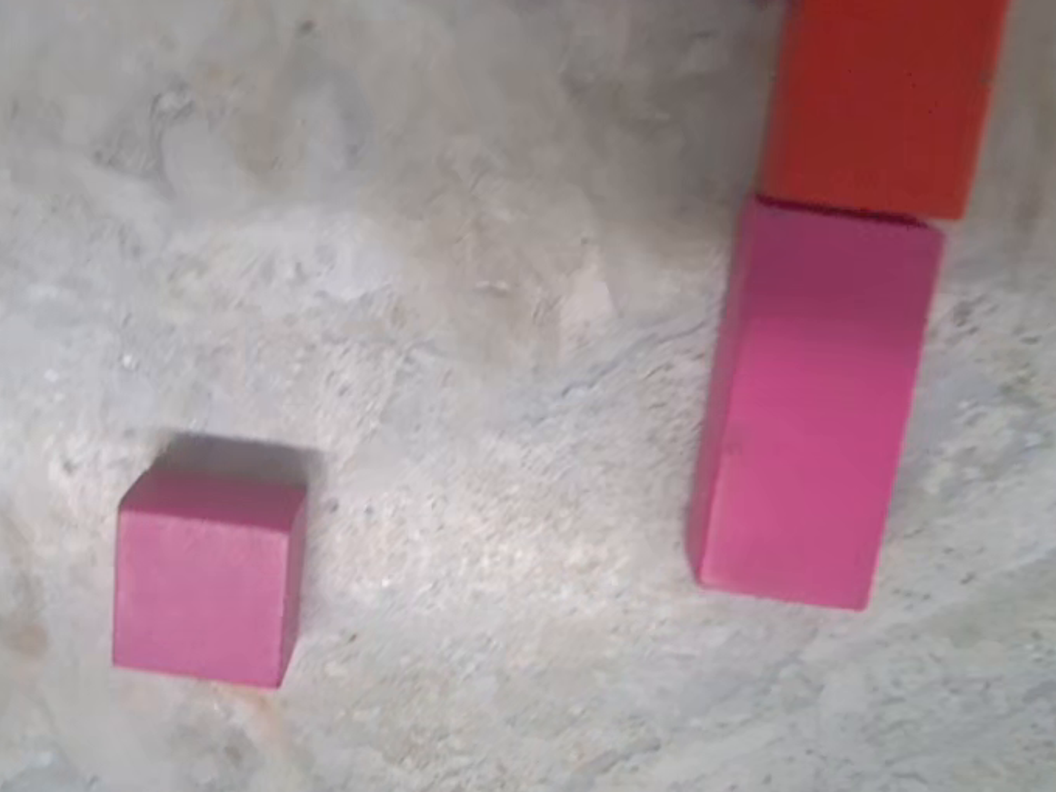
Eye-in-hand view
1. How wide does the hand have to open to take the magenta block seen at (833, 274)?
31 mm
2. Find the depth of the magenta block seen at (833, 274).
164 mm
